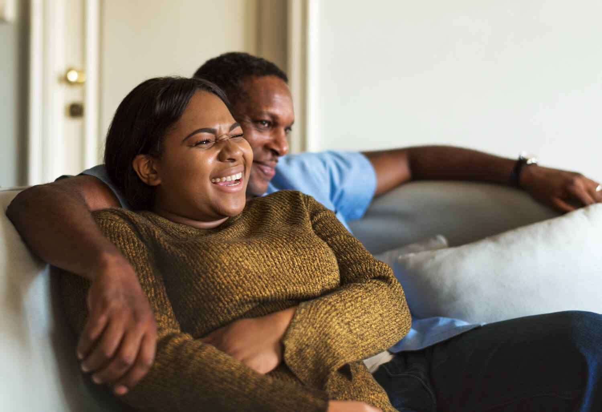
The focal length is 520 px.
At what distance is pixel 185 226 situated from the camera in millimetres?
1028

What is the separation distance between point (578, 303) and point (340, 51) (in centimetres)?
130

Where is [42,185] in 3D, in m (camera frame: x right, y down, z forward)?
(-0.50, -0.04, 0.99)

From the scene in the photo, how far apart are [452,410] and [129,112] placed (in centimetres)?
90

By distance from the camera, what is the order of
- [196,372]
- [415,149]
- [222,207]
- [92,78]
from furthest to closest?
[92,78], [415,149], [222,207], [196,372]

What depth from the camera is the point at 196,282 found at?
2.85 feet

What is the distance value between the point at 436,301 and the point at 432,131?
85cm

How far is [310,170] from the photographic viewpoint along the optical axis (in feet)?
5.38

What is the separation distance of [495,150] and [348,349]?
1.30 meters

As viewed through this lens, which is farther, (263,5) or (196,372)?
(263,5)

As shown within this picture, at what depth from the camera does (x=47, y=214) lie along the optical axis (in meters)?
0.88

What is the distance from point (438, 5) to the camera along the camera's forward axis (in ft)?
6.36

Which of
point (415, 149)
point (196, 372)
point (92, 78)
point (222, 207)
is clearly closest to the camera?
point (196, 372)

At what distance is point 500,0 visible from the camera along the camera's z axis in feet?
6.13

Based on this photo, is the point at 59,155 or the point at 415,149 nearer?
the point at 415,149

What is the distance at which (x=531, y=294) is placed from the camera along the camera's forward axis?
1.31 metres

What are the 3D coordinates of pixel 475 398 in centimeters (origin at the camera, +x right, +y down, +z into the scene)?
(35, 38, 103)

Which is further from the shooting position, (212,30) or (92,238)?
(212,30)

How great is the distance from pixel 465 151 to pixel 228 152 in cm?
96

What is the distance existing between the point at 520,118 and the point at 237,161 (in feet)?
4.16

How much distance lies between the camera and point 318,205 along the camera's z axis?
1158 millimetres

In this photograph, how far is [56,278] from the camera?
98 centimetres

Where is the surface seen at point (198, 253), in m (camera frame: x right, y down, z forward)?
(-0.18, 0.08, 0.89)
